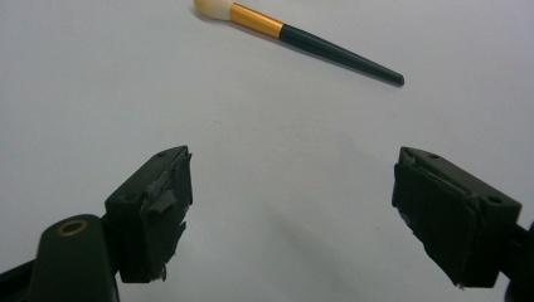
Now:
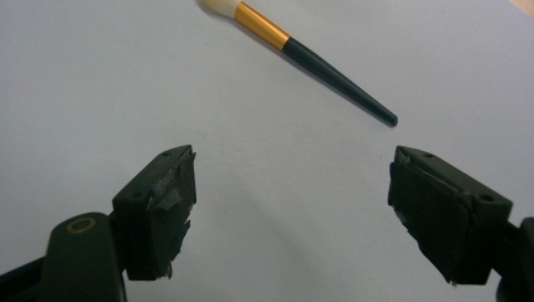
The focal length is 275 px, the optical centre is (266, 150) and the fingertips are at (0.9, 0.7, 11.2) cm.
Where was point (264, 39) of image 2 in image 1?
[260, 32]
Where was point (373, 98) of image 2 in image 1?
[375, 63]
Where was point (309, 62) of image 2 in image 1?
[306, 43]
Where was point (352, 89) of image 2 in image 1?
[353, 59]
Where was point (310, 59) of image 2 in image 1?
[307, 40]
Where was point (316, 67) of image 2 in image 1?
[314, 46]
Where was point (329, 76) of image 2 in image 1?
[328, 51]
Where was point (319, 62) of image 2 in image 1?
[316, 40]
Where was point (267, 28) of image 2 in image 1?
[262, 20]
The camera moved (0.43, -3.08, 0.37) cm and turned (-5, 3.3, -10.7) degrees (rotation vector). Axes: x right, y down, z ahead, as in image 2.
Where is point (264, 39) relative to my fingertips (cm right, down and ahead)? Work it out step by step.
Match in image 1: (260, 32)
Lens distortion: small
Without the rotation = (260, 32) rotated by (5, -3.3, 10.7) degrees = (269, 2)
Parallax in y = 2 - 39 = -37 px
Pixels from centre = 2 - 150 = -148 px
Depth = (focal length × move down - pixels from centre × move ahead) / parallax = (275 × (-3.08) - (-148) × 0.37) / (-37) = (-847 - (-54.76)) / (-37) = -792.24 / (-37) = 21.4 cm
Right of the camera = (x - centre x) × depth / focal length = (264 - 266) × 21.4 / 275 = -0.2 cm
Down from the camera = (y - centre y) × depth / focal length = (39 - 150) × 21.4 / 275 = -8.6 cm
From the fingertips = (right, down, depth) - fingertips = (-0.2, -8.6, 21.4) - (0.9, 0.7, 11.2) = (-1.1, -9.3, 10.2) cm
Between the fingers? no
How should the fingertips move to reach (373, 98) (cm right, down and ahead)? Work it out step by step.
Match in image 1: (375, 63)
Lens distortion: small
Without the rotation = (375, 63) rotated by (5, -3.3, 10.7) degrees = (376, 59)
Parallax in y = 59 - 98 = -39 px
Pixels from centre = 59 - 150 = -91 px
Depth = (focal length × move down - pixels from centre × move ahead) / parallax = (275 × (-3.08) - (-91) × 0.37) / (-39) = (-847 - (-33.67)) / (-39) = -813.33 / (-39) = 20.9 cm
Right of the camera = (x - centre x) × depth / focal length = (373 - 266) × 20.9 / 275 = 8.1 cm
Down from the camera = (y - centre y) × depth / focal length = (98 - 150) × 20.9 / 275 = -4.0 cm
From the fingertips = (right, down, depth) - fingertips = (8.1, -4.0, 20.9) - (0.9, 0.7, 11.2) = (7.2, -4.7, 9.7) cm
Between the fingers? no
